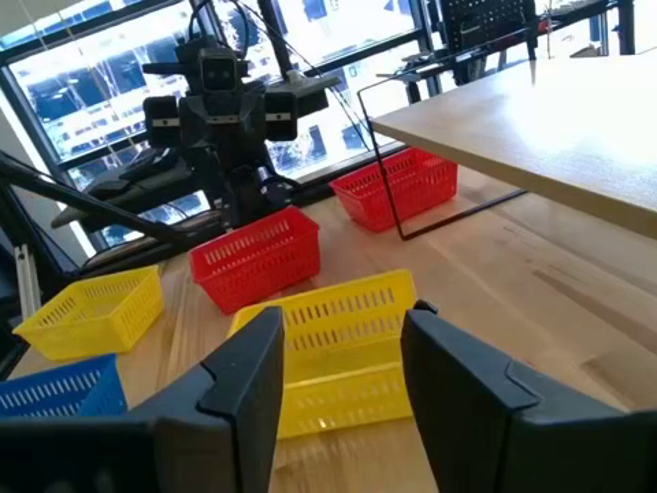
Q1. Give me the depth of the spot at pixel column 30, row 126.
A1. 2656 mm

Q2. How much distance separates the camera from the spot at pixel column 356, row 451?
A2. 293 mm

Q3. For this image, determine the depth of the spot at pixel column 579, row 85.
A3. 364 mm

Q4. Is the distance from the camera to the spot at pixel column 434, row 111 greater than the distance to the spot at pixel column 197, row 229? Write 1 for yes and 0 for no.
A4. 0

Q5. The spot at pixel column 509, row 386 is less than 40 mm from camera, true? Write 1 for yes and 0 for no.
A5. 0

